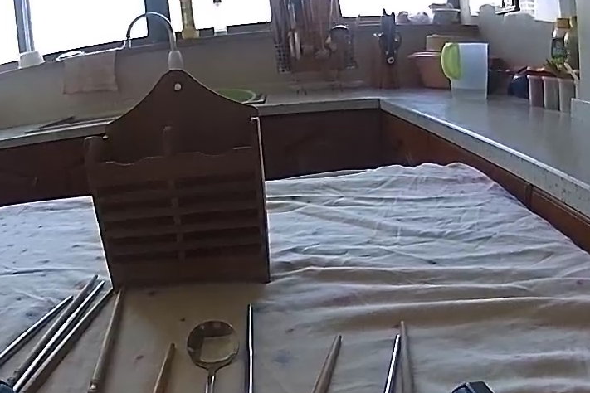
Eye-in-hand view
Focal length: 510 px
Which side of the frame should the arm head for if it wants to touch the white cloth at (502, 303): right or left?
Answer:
Right.
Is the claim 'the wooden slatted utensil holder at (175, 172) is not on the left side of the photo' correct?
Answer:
No.
